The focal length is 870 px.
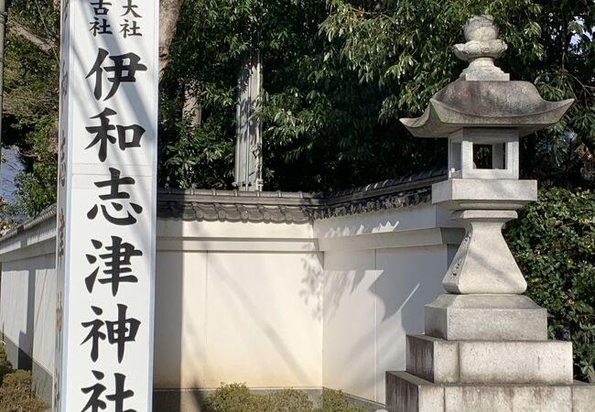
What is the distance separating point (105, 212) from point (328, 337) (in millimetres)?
5237

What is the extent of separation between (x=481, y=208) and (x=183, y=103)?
9939mm

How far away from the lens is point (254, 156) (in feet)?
45.8

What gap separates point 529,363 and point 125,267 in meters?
3.31

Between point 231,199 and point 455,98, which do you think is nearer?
point 455,98

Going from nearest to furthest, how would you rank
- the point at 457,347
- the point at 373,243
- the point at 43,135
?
the point at 457,347 < the point at 373,243 < the point at 43,135

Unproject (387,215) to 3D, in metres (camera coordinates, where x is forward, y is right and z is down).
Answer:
(9.62, 1.00, 0.11)

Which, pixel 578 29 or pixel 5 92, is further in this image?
pixel 5 92

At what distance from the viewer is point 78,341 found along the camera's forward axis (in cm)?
711

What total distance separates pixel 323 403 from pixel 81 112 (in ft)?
18.7

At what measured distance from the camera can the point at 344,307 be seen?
11.2 m

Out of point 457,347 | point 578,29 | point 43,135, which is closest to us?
point 457,347

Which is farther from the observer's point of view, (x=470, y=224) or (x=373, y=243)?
(x=373, y=243)

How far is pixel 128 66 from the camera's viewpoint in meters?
7.42

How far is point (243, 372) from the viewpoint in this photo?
11.7 m

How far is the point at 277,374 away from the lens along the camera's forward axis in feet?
38.5

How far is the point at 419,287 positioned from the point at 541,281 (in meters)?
1.75

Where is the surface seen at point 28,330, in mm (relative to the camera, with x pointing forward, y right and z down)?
(16219, -5011, 2331)

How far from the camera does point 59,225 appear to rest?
7586mm

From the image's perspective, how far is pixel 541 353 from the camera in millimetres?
6520

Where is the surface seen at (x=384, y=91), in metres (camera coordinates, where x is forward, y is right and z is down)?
(12.77, 1.28, -1.69)

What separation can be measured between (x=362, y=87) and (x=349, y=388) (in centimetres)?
449

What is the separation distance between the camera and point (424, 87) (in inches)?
376
